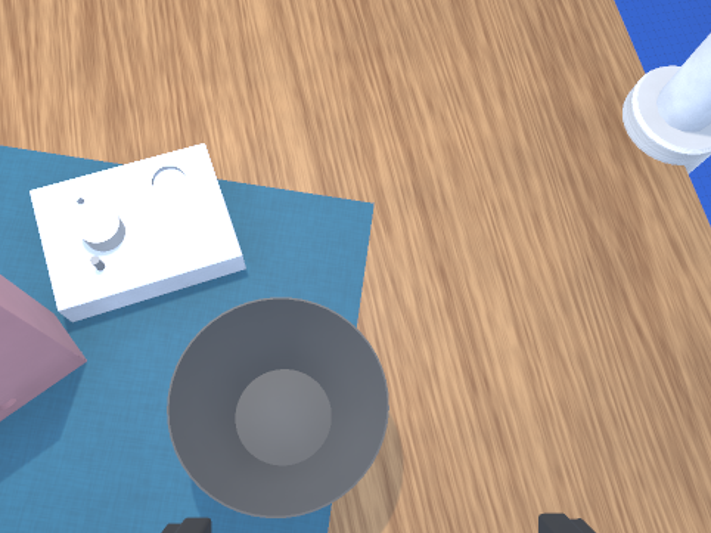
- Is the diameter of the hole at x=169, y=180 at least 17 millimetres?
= Yes.
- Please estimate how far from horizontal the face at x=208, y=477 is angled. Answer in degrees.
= 66
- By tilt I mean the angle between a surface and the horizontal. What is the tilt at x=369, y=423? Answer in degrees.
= 65
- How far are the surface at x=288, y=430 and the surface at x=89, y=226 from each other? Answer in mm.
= 204
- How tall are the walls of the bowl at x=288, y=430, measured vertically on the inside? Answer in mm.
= 66
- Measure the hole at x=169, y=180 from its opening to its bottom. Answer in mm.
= 5
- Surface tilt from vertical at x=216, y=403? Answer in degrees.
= 28
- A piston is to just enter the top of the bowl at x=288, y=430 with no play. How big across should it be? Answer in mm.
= 135
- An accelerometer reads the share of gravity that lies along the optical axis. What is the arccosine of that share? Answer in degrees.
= 22
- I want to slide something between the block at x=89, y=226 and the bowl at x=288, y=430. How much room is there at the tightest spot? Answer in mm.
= 64
